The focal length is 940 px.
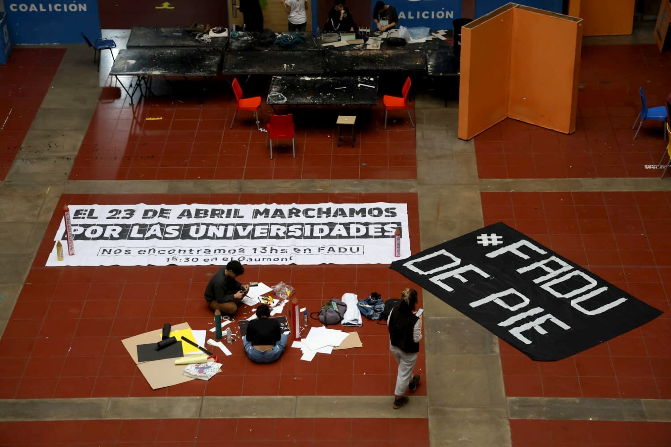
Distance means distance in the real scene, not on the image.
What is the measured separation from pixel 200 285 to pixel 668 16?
39.0 feet

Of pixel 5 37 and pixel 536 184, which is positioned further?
pixel 5 37

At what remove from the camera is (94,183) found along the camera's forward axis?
17047 mm

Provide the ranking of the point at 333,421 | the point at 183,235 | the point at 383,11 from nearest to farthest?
the point at 333,421 < the point at 183,235 < the point at 383,11

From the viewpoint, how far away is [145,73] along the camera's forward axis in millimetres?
18656

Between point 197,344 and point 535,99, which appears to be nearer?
point 197,344

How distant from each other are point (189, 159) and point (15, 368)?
5.70 metres

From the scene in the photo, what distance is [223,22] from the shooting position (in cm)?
2247

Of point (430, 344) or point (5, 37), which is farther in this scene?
point (5, 37)

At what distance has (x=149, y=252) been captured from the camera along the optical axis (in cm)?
1537

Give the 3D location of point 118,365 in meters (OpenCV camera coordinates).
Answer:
(-3.06, 2.00, 13.27)

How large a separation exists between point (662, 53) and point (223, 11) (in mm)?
10217

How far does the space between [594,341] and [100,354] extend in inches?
278

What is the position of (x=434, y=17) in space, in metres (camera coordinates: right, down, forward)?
(2.21, -4.60, 21.05)

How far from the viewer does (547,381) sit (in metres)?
12.8

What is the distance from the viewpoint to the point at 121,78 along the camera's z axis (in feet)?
66.0

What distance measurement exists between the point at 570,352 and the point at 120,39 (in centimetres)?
1313

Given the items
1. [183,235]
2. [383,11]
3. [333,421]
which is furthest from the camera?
[383,11]

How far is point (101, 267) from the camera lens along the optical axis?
595 inches

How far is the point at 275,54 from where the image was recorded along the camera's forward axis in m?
19.3

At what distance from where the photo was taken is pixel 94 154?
17.8m

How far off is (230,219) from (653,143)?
8.03 metres

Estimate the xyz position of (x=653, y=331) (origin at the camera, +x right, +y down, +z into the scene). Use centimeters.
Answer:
(457, 155, 1352)
